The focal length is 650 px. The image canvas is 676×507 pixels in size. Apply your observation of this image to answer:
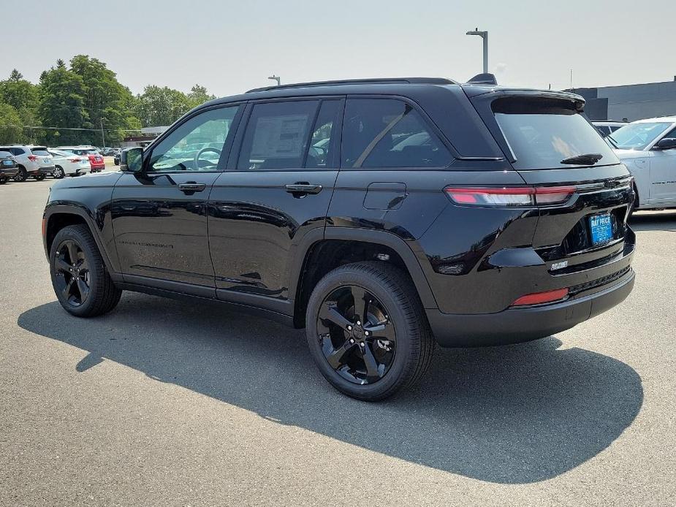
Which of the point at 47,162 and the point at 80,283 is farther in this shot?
the point at 47,162

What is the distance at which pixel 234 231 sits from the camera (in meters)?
4.33

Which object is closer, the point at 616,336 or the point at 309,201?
the point at 309,201

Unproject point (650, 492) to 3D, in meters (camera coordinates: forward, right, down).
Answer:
(2.74, 1.31, 1.00)

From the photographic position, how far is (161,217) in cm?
483

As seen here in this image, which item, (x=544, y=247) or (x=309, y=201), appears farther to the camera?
(x=309, y=201)

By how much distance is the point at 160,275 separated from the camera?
496 centimetres

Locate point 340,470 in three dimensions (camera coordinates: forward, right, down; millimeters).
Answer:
(3021, 10, 1000)

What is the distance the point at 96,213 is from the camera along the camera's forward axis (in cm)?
535

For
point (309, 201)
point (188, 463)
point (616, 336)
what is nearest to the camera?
point (188, 463)

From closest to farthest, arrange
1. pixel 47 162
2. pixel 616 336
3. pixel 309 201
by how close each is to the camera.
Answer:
1. pixel 309 201
2. pixel 616 336
3. pixel 47 162

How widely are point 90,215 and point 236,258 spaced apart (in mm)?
1734

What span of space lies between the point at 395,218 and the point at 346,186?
40 cm

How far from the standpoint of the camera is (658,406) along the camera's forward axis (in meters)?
3.59

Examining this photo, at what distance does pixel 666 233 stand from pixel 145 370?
323 inches

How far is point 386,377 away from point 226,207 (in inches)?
62.4

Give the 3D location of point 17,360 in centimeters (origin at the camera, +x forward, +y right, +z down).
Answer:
(461, -226, 75)

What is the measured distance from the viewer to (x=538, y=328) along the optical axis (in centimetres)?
337

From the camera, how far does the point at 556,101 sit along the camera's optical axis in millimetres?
3912

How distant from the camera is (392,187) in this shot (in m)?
3.56

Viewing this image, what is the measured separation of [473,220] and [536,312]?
0.57m

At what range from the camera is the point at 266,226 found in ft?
13.5

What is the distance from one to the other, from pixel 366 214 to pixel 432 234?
428 millimetres
